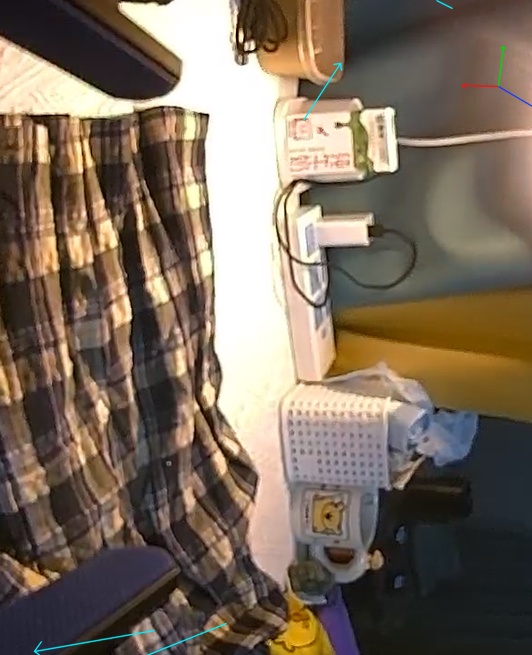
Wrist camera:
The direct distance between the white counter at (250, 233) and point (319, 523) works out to 0.331 m.
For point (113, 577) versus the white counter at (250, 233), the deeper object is the white counter at (250, 233).
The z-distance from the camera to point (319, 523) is 0.605 m.
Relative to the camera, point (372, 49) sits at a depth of 0.558 m.
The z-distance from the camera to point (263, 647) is 0.438 m.
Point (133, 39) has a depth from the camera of 0.086 m.
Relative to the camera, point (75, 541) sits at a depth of 0.263 m.
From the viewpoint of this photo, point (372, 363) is 0.639 m away.
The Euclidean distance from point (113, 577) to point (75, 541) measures 0.194 m.
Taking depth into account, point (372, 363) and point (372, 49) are 0.361 m apart.
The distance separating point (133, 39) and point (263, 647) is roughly 0.484 m.
